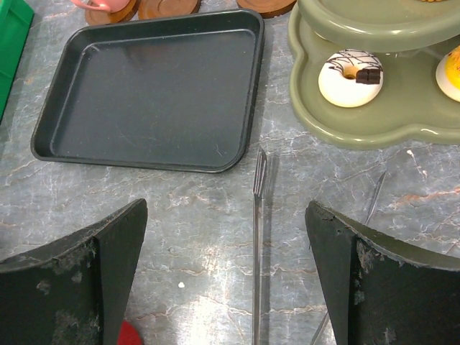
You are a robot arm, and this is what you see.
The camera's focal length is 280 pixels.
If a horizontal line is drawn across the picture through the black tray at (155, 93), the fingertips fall below it.
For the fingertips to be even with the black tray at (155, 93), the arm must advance 277 millimetres.
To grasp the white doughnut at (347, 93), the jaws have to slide right.
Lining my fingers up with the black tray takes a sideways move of 103 millimetres to the left.
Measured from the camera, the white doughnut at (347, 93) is 306 millimetres away.
